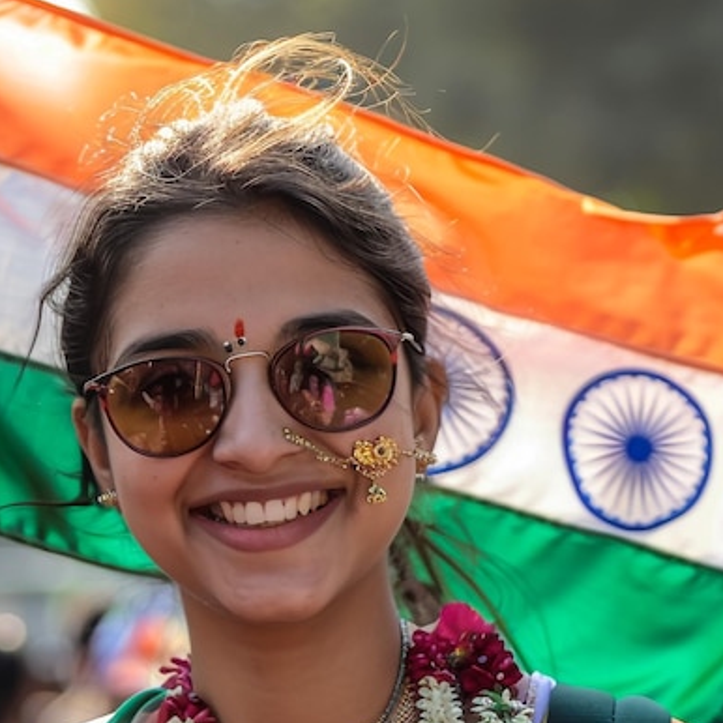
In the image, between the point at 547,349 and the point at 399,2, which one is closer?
the point at 547,349

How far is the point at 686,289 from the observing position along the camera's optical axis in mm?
3917

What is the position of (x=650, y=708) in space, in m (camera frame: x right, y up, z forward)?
(0.35, -0.43, 2.28)

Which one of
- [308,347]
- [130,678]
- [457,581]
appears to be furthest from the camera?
[130,678]

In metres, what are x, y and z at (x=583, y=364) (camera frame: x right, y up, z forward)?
(0.46, -0.01, 3.84)

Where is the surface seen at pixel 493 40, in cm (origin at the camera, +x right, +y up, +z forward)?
(149, 362, 2102)

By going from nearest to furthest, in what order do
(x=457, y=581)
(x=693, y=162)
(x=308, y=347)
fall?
(x=308, y=347), (x=457, y=581), (x=693, y=162)

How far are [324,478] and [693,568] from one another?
1641mm

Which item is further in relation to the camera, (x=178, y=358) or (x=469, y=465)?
(x=469, y=465)

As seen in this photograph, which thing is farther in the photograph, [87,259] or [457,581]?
[457,581]

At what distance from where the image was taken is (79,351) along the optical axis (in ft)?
8.68

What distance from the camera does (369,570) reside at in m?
2.40

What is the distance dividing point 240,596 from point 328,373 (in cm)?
30

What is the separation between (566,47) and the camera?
67.4ft

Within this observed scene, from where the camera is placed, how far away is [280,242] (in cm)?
242

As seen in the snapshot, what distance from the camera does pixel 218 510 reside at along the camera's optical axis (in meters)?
2.35

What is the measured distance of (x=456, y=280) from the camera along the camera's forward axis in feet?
12.0

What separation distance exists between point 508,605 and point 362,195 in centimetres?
134

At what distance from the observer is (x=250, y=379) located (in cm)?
232

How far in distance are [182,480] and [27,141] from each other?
1608mm

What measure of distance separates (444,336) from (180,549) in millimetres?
1098

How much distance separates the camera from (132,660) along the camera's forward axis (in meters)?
8.86

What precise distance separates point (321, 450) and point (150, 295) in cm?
32
